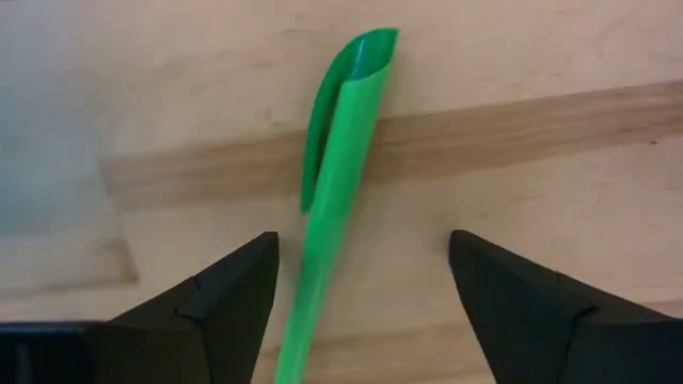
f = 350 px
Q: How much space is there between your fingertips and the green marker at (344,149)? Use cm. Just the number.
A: 3.4
